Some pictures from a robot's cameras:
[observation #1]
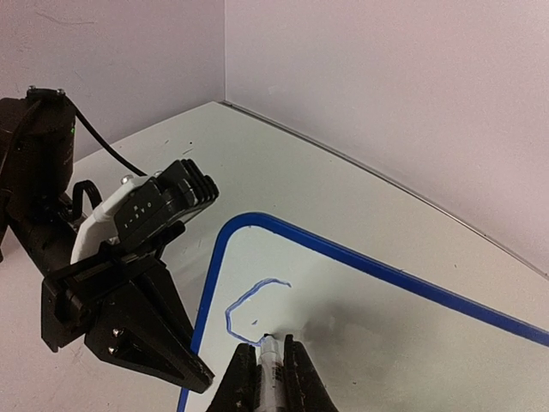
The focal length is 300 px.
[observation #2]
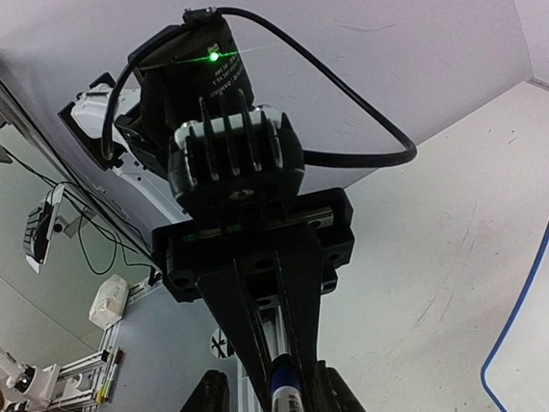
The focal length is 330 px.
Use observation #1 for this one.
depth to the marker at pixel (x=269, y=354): 0.09 m
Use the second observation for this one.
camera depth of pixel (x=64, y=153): 0.63 m
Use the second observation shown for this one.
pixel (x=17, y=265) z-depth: 1.25 m
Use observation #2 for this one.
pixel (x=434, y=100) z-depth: 0.64 m
